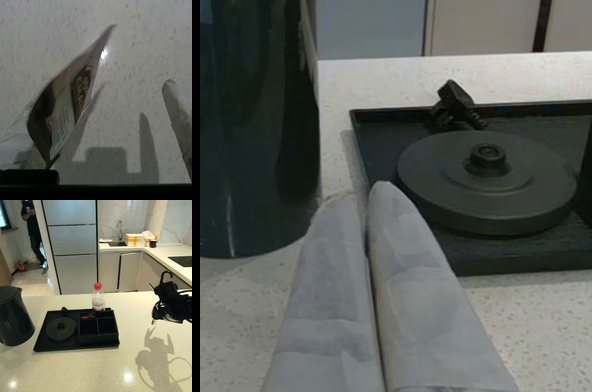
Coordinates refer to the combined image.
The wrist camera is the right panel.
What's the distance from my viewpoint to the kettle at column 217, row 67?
From the viewpoint of this photo, the kettle at column 217, row 67 is 39.8 cm away.
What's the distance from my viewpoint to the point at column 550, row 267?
From the viewpoint of this photo, the point at column 550, row 267 is 47.6 cm away.
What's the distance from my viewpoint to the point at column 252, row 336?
From the viewpoint of this photo, the point at column 252, row 336 is 39.9 cm away.
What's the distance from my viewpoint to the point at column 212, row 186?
From the viewpoint of this photo, the point at column 212, row 186 is 43.5 cm away.
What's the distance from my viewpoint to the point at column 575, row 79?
From the viewpoint of this photo, the point at column 575, row 79 is 77.1 cm away.
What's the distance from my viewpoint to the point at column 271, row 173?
From the viewpoint of this photo, the point at column 271, row 173 is 44.8 cm away.
